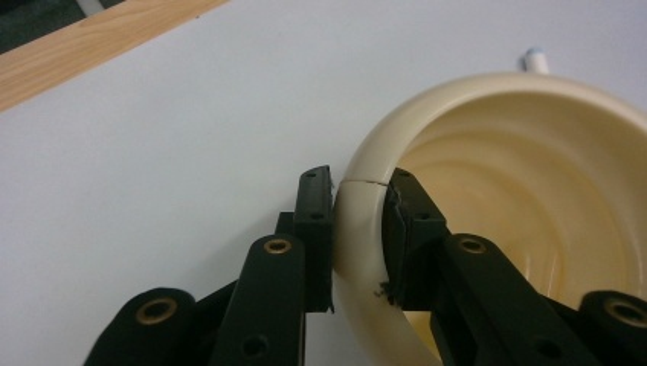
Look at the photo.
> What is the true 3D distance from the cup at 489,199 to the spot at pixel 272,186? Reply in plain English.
Estimated: 119 mm.
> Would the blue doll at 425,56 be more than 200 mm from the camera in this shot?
I can't find the blue doll in this picture.
